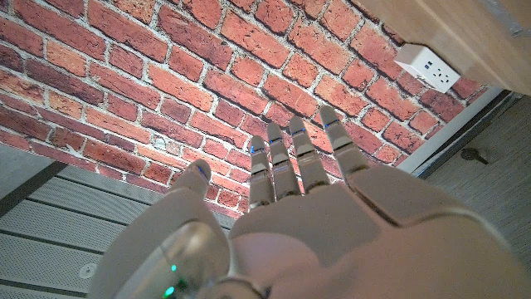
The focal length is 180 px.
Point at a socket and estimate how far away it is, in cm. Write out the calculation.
Position in the image: (417, 59)
Opposite edges: (402, 47), (451, 86)
Size in the image = √((451 − 402)² + (86 − 47)²) = 63 px
Real size ≈ 15.0 cm
Distance from the camera = focal length × real size ÷ size in the image = 180 × 15.0 ÷ 63 = 42.9 cm
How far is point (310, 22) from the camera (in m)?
0.461
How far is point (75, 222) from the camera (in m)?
1.150
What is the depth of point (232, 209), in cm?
80.3
